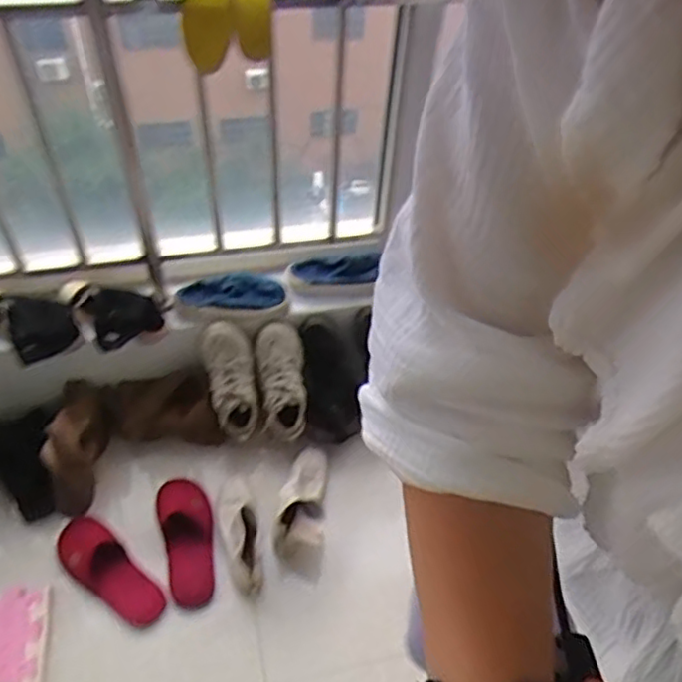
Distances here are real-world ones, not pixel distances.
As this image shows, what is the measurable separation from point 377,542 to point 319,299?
0.574m

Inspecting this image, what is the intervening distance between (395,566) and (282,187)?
33.38 inches

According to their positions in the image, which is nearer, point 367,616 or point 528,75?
point 528,75

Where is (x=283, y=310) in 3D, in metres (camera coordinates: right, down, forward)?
(-0.136, -0.072, 1.533)

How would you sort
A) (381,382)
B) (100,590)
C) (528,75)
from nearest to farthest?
(528,75), (381,382), (100,590)

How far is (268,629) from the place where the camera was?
1.290 m

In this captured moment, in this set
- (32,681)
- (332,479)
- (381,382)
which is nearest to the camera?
(381,382)

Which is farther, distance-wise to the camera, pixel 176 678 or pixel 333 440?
pixel 333 440

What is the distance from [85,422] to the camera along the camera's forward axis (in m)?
1.412

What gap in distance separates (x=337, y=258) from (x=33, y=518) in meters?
0.922

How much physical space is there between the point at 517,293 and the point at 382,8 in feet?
3.598

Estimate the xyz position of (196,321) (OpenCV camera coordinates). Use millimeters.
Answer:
(-343, -46, 1532)

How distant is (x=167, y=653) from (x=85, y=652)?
0.498 ft

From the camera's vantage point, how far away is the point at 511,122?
10.14 inches

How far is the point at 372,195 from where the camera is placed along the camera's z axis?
5.169 ft

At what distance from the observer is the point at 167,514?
1.379 meters

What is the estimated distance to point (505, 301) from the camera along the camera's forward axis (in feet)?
0.944

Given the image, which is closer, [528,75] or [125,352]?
[528,75]

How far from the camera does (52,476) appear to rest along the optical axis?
1414 mm

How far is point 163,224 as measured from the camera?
1763 mm

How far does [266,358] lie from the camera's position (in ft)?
4.938

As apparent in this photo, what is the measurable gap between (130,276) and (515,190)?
1.397m

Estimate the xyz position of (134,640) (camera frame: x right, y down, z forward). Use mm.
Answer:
(-402, 584, 1259)
